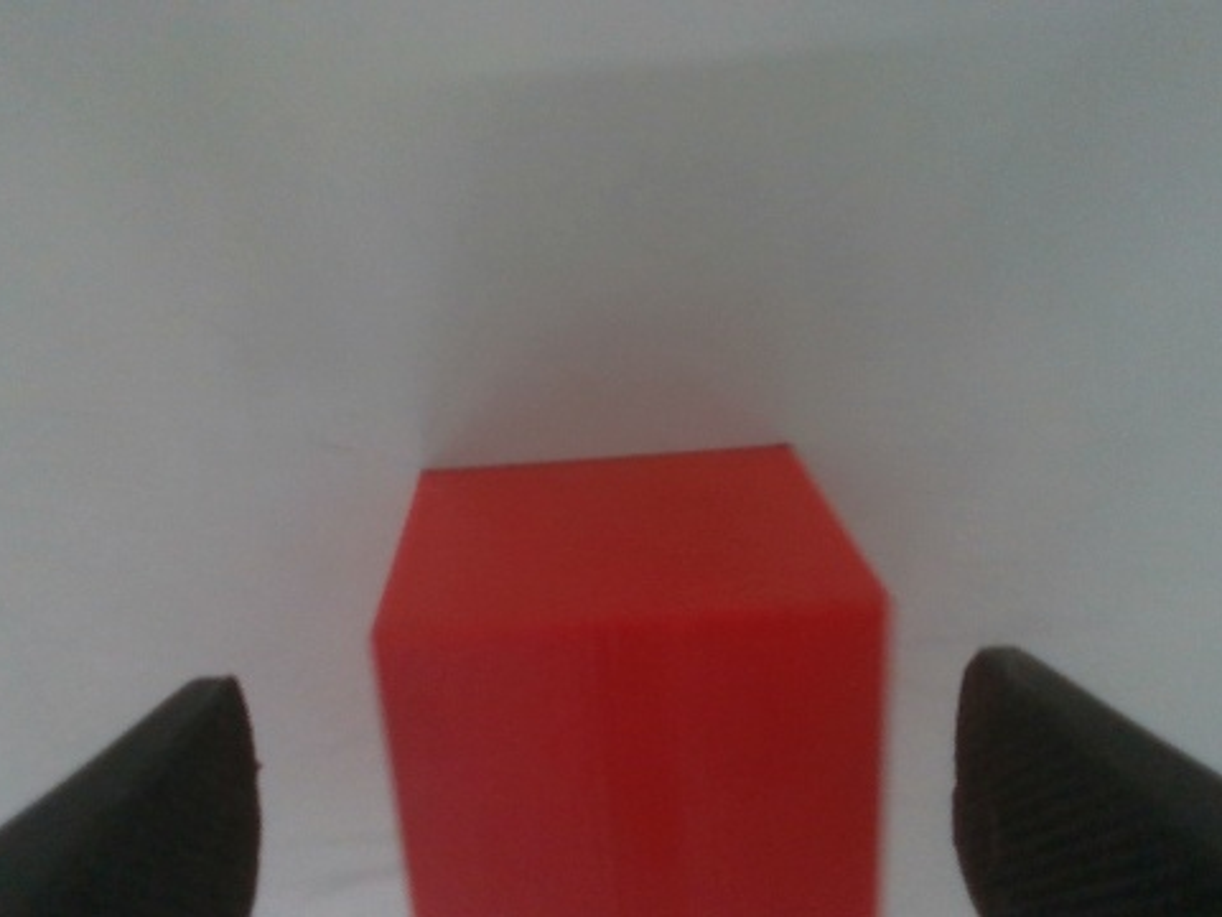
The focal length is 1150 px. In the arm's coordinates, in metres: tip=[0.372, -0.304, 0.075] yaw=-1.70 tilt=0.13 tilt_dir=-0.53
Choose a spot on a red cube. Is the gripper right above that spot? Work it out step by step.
Red cube: at (627, 635)
Going straight down, the gripper lands at: (629, 741)
Gap right in the picture: about 0.001 m
Gap up in the picture: about 0.011 m
Picture right, in the arm's axes = (cos(yaw), sin(yaw)) = (cos(-1.70), sin(-1.70)) = (-0.129, -0.992)
Picture up, in the arm's axes = (-sin(yaw), cos(yaw)) = (0.992, -0.129)
Move = gap right * picture right + gap up * picture up = 0.001 * (-0.129, -0.992) + 0.011 * (0.992, -0.129) = (0.011, -0.002) m
Target = tip + move = (0.372, -0.304) + (0.011, -0.002) = (0.383, -0.306) m
Length of the move = sqrt(0.011^2 + (-0.002)^2) = 0.011 m
Lined up (within 0.02 m)? 0.011 < 0.02, so yes
